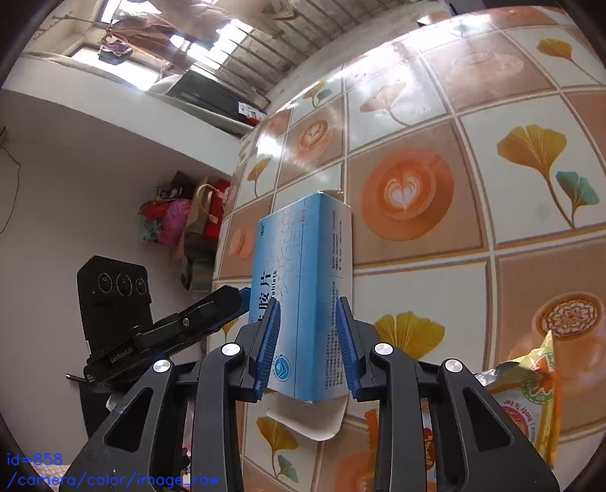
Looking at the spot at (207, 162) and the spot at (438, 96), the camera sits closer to the spot at (438, 96).
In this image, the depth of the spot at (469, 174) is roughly 100 millimetres.
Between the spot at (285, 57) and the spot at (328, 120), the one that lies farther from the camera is the spot at (285, 57).
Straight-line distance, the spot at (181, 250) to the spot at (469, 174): 1257 millimetres.
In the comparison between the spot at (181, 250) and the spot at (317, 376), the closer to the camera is the spot at (317, 376).
